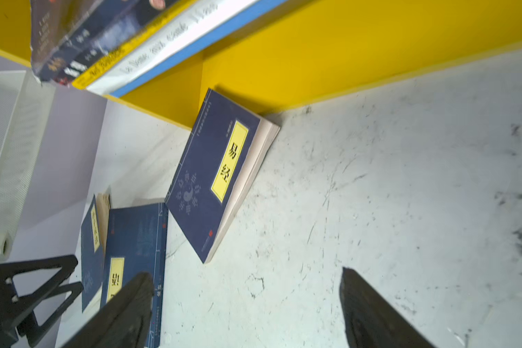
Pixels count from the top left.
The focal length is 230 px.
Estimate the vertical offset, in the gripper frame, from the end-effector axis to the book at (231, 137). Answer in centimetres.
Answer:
3.1 centimetres down
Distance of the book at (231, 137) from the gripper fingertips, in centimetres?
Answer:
20.6 centimetres
